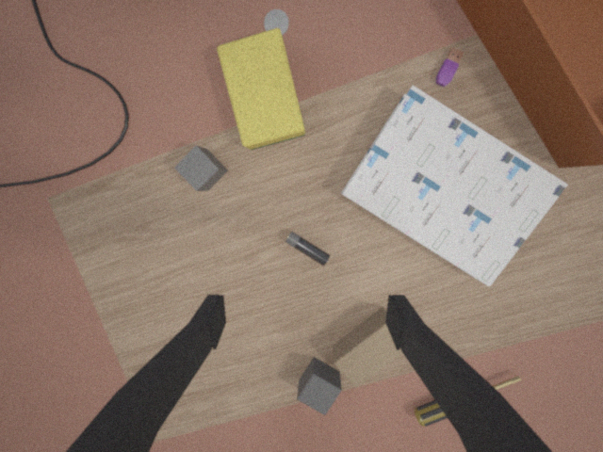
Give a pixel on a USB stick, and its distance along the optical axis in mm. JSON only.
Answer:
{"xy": [448, 68], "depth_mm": 290}

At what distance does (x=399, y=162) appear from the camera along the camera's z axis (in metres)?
0.29

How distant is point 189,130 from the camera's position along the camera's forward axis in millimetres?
323

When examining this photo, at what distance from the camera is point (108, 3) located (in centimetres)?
31.1

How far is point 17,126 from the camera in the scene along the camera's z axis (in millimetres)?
334

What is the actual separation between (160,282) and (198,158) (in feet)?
0.52

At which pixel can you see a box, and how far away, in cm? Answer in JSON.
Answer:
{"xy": [366, 349], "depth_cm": 30.4}

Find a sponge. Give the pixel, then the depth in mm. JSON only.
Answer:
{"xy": [261, 89], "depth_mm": 283}

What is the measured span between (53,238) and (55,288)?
6.1 cm

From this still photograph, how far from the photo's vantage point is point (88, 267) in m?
0.35

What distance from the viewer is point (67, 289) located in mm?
357

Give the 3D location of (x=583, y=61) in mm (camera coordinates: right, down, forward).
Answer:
(273, -159, 287)

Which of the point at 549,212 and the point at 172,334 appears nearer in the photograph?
the point at 549,212

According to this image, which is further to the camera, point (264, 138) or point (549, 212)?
point (549, 212)

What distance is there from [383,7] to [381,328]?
12.63 inches

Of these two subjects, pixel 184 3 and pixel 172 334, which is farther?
pixel 172 334

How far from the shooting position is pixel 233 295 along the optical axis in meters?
0.34

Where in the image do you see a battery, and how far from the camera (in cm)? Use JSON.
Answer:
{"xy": [307, 249], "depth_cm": 31.7}

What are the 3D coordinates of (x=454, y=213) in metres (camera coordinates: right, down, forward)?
(0.149, -0.012, 0.290)

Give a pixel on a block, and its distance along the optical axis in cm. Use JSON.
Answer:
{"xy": [319, 386], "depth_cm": 31.4}

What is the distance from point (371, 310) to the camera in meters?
0.34

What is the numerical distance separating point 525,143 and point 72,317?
0.55m

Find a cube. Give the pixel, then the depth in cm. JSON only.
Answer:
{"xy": [201, 169], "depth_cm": 29.5}
